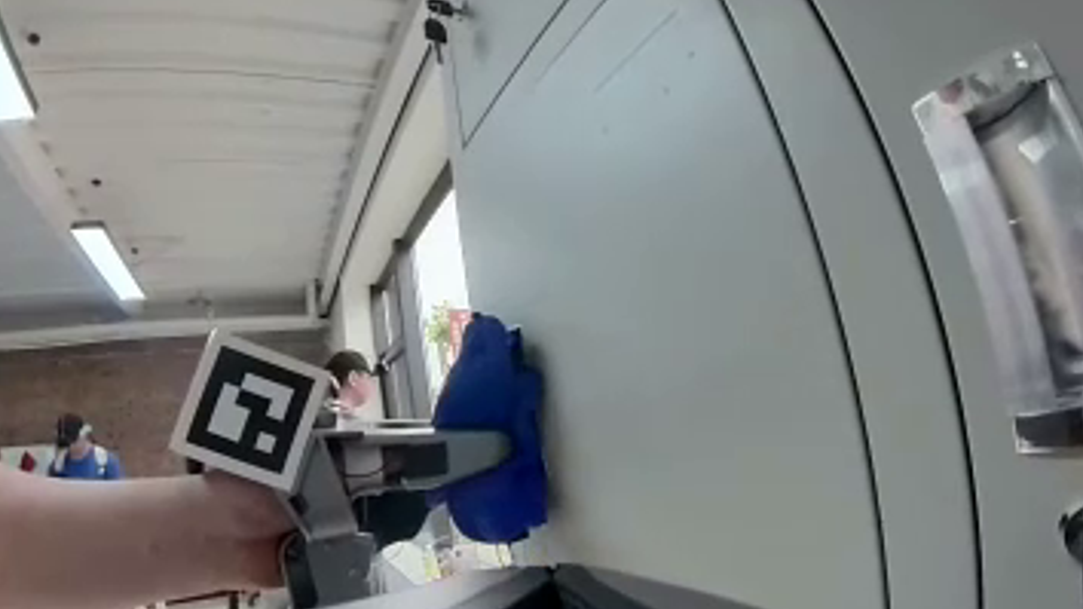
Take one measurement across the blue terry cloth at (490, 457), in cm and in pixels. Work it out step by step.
Real span ~ 14.9 cm
Edge pixels: (486, 316), (493, 542)
Apparent span = sqrt((493 - 486)**2 + (542 - 316)**2) = 226 px
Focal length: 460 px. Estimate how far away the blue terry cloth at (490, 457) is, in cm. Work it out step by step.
Depth = focal length * real span / apparent span = 460 * 14.9 / 226 = 30.3 cm
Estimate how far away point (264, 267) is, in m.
3.644
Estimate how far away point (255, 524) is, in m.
0.213
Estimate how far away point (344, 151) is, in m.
2.510
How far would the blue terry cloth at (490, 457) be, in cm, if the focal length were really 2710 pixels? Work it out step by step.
Depth = focal length * real span / apparent span = 2710 * 14.9 / 226 = 178.7 cm
